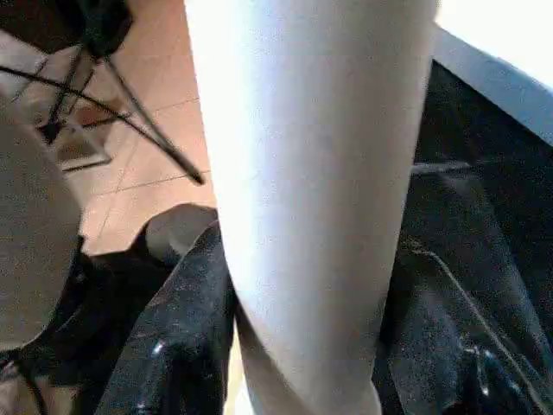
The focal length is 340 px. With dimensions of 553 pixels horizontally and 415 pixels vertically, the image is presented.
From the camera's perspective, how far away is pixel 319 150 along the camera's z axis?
0.163ft

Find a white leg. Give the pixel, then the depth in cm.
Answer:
(311, 173), 5.1 cm

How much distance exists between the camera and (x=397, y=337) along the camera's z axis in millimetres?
74

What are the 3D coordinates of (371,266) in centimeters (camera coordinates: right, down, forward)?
(1.7, 1.0, 6.3)

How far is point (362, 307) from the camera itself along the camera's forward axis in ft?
0.22

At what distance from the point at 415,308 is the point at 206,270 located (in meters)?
0.04

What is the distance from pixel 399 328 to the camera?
73 millimetres

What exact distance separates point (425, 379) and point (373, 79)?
0.182ft

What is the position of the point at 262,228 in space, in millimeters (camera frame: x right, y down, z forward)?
(-2, 3, 58)

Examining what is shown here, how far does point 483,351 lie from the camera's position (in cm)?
5.3

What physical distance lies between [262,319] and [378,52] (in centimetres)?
5.2

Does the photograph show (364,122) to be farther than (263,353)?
No

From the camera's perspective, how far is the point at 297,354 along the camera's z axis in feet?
0.23

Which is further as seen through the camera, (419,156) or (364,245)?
(419,156)

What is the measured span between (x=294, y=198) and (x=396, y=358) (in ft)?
0.15

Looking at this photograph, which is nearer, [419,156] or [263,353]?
[263,353]

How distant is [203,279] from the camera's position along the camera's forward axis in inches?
2.56

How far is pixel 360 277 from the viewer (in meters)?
0.06
